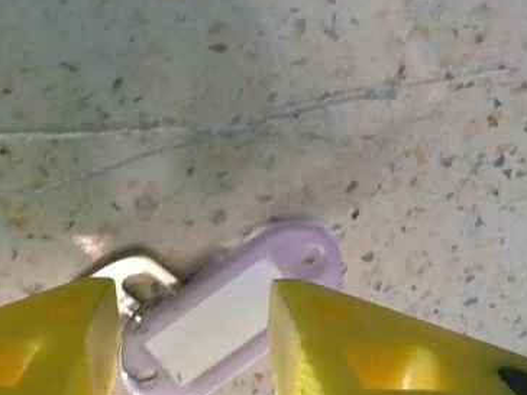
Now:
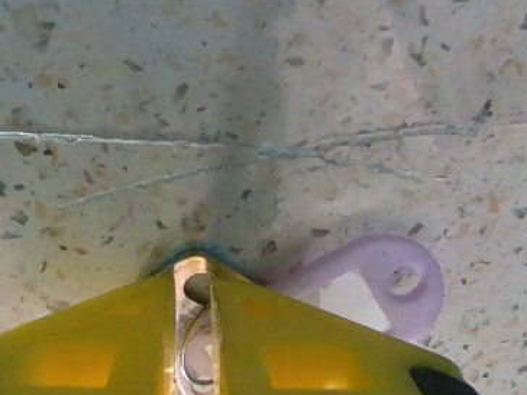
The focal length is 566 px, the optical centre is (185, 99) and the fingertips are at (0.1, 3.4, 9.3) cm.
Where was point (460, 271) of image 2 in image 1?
[398, 220]
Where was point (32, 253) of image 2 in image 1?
[2, 244]
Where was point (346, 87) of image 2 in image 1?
[268, 66]
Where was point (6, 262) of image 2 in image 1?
out of view
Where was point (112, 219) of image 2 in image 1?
[71, 205]
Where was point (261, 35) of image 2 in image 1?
[182, 27]
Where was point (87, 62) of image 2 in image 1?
[27, 68]
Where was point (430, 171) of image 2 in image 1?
[357, 133]
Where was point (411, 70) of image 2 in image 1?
[326, 44]
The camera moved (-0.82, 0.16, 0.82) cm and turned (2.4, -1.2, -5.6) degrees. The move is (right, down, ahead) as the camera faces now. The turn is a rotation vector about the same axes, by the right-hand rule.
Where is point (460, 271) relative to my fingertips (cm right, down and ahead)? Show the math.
In image 1: (398, 220)
Lens distortion: small
Corrected for the turn = (398, 220) rotated by (-2.4, 1.2, 5.6) degrees = (400, 267)
Shift in x = 400 - 460 = -60 px
Pixels from centre = 400 - 185 = 215 px
Depth = (focal length * move right - pixels from centre * move ahead) / shift = (566 * (-0.82) - 215 * 0.82) / (-60) = (-464.12 - 176.3) / (-60) = -640.42 / (-60) = 10.7 cm
Right of the camera = (x - centre x) * depth / focal length = (460 - 185) * 10.7 / 566 = 5.2 cm
Down from the camera = (y - centre y) * depth / focal length = (271 - 99) * 10.7 / 566 = 3.3 cm
From the fingertips = (right, down, depth) - fingertips = (5.2, 3.3, 10.7) - (0.1, 3.4, 9.3) = (5.1, -0.1, 1.4) cm
If I closed now, would that point be between the fingertips? no
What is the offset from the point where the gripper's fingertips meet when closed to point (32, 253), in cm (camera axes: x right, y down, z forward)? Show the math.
In image 1: (2, 244)
Lens distortion: small
Corrected for the turn = (2, 244) rotated by (-2.4, 1.2, 5.6) degrees = (-1, 250)
Shift in x = -1 - 32 = -33 px
Pixels from centre = -1 - 185 = -186 px
Depth = (focal length * move right - pixels from centre * move ahead) / shift = (566 * (-0.82) - (-186) * 0.82) / (-33) = (-464.12 - (-152.52)) / (-33) = -311.6 / (-33) = 9.4 cm
Right of the camera = (x - centre x) * depth / focal length = (32 - 185) * 9.4 / 566 = -2.5 cm
Down from the camera = (y - centre y) * depth / focal length = (253 - 99) * 9.4 / 566 = 2.6 cm
From the fingertips = (right, down, depth) - fingertips = (-2.5, 2.6, 9.4) - (0.1, 3.4, 9.3) = (-2.6, -0.8, 0.1) cm
If I closed now, would that point be between the fingertips? maybe
